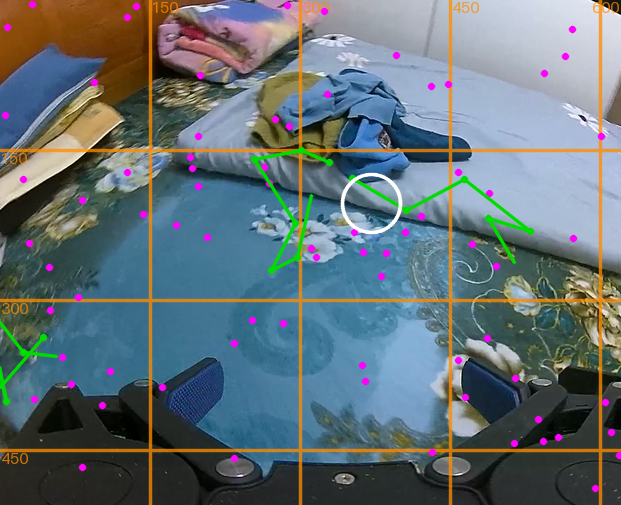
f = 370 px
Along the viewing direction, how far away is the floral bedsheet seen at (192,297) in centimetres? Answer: 54.7 centimeters
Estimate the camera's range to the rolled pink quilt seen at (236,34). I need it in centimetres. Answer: 108.8 centimeters
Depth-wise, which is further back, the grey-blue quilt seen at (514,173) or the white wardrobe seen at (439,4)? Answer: the white wardrobe
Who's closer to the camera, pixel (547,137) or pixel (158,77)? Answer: pixel (547,137)
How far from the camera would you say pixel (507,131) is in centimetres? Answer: 89.2 centimeters
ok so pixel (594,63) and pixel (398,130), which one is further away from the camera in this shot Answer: pixel (594,63)
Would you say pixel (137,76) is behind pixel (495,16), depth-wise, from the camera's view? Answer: no
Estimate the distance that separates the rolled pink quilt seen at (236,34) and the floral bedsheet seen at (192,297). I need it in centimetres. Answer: 97.5 centimeters
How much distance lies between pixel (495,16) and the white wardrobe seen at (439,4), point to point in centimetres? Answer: 28.2 centimeters
